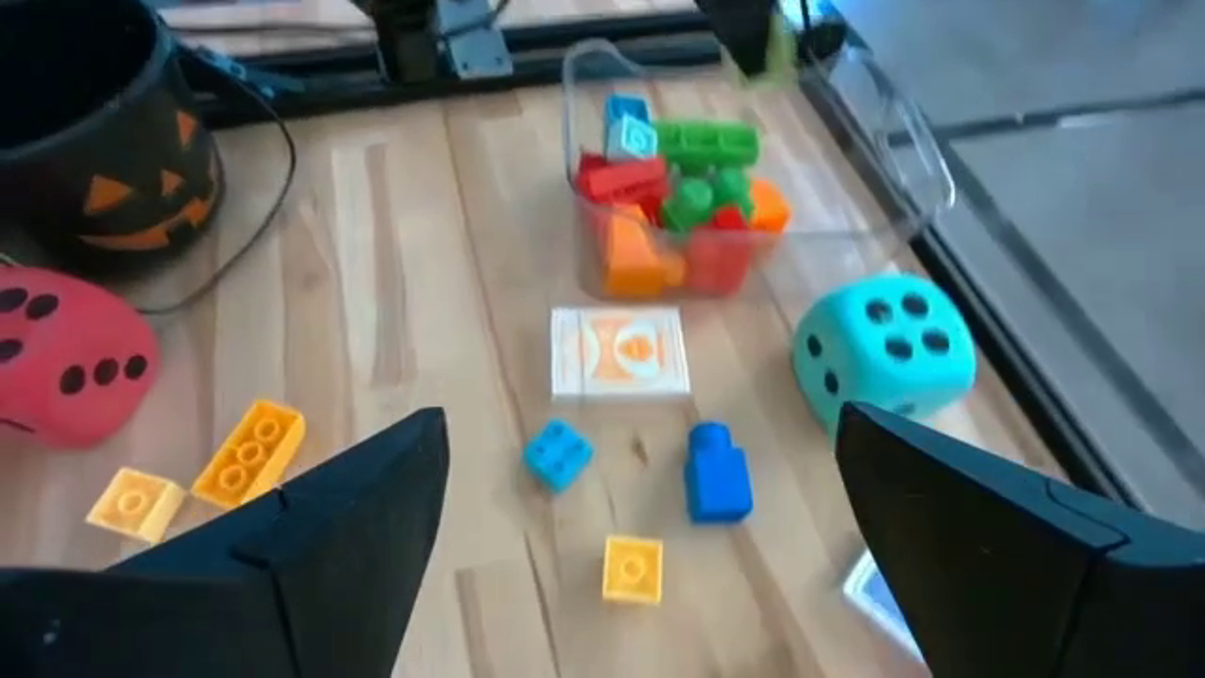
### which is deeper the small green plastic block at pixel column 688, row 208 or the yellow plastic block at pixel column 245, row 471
Probably the small green plastic block.

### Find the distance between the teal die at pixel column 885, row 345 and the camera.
The camera is 36.8 cm from the teal die at pixel column 885, row 345.

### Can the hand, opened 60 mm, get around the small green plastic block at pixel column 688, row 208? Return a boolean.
True

